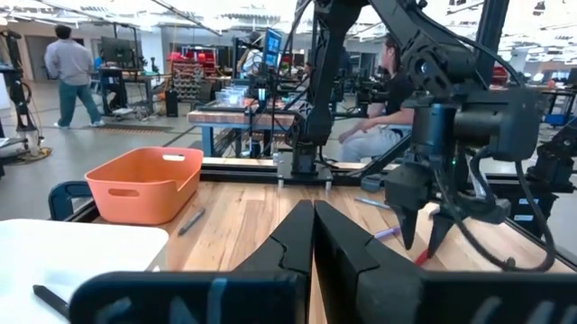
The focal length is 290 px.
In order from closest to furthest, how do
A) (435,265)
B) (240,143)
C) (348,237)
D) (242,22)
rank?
(348,237) → (435,265) → (240,143) → (242,22)

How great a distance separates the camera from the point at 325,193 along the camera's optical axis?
63.8cm

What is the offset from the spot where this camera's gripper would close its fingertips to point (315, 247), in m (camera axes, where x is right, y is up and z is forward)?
(-0.002, -0.006, -0.020)

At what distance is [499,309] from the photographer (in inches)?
1.44

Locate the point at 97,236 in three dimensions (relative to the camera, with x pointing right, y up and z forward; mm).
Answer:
(-218, -81, 327)

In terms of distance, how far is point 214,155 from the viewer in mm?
1822

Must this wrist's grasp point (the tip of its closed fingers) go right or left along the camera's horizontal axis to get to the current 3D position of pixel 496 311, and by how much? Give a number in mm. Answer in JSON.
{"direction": "right", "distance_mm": 16}

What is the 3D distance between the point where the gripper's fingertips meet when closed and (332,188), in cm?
56.0

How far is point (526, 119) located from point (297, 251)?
327mm

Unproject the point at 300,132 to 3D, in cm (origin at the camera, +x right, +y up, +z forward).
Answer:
(2.3, 7.0, 64.6)

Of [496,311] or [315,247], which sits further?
[315,247]

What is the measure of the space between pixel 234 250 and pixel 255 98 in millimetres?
1505

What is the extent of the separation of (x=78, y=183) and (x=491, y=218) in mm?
635

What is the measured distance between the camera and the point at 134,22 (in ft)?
14.706

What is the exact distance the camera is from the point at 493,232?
50.3 centimetres

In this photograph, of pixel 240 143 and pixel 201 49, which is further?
pixel 201 49

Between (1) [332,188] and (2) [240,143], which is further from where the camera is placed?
(2) [240,143]

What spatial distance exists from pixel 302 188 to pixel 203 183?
0.227 m

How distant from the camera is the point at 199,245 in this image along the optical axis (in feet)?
1.420

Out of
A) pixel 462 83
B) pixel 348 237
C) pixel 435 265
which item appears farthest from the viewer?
pixel 435 265

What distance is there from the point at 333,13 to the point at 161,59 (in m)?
4.926

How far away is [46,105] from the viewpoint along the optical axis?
15.657ft

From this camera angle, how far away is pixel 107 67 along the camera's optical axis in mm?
4536

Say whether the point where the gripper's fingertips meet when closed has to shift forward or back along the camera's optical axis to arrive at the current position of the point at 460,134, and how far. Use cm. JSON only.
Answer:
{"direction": "forward", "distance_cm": 21.1}

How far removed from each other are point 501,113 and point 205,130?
62.29 inches

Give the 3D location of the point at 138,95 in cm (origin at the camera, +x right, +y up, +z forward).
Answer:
(-266.6, 120.5, 508.9)

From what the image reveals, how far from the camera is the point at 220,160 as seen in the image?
80.1cm
